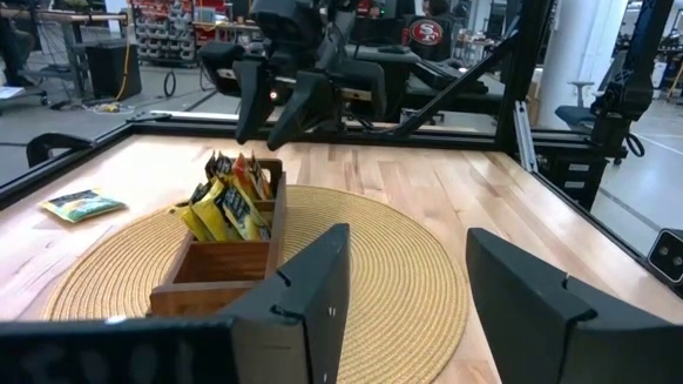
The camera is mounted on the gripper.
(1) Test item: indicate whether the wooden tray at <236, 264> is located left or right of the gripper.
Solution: left
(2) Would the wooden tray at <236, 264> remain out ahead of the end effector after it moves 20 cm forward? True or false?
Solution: False.
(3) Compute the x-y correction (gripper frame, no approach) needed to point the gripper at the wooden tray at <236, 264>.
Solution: Left: 11.2 cm; down: 9.5 cm.
